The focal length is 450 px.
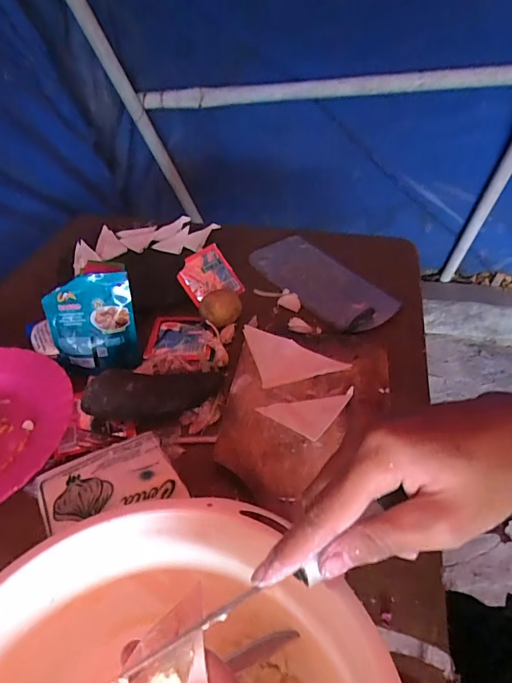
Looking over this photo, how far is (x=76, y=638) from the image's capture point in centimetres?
29.9

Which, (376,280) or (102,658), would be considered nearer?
(102,658)

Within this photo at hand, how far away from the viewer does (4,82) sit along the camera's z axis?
0.952 m

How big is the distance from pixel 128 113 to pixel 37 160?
25.6 centimetres

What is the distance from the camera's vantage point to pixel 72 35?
987 mm

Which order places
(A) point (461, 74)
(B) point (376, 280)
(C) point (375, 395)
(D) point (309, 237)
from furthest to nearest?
(A) point (461, 74)
(D) point (309, 237)
(B) point (376, 280)
(C) point (375, 395)

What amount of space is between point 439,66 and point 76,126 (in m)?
0.851

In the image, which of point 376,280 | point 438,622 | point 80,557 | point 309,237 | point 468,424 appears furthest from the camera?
point 309,237

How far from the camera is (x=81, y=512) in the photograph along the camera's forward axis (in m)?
0.353

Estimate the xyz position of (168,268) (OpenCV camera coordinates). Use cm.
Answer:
(-13.8, -11.4, 71.2)

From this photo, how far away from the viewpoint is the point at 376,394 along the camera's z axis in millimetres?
477

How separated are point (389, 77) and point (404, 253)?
0.680 metres

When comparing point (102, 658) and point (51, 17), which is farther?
point (51, 17)

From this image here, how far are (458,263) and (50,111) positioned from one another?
4.523ft

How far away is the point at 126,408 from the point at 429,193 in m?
1.267

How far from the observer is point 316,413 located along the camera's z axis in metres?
0.451

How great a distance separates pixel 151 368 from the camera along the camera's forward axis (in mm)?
521

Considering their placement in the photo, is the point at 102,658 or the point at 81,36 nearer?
the point at 102,658

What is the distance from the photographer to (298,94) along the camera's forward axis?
119.2 centimetres

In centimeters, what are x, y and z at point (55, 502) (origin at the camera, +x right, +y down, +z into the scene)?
(-16.0, 12.8, 36.2)

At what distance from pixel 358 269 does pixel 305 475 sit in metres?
0.357

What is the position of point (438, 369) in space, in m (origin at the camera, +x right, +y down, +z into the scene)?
(0.643, 0.099, 1.598)

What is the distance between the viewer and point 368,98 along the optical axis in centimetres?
116.4
